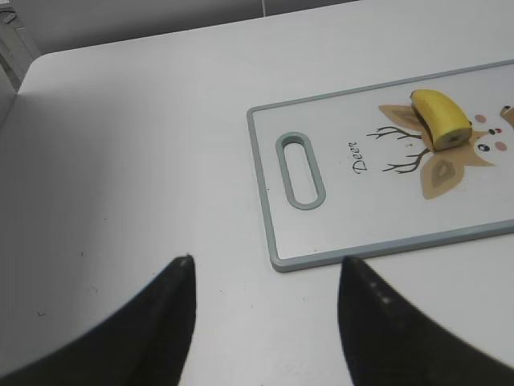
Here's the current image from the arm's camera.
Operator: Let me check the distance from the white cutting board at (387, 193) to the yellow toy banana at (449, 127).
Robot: 3.6 in
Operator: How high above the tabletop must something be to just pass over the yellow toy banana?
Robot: 1.4 in
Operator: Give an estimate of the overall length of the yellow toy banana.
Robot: 2.7 in
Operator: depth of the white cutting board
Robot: 15.2 in
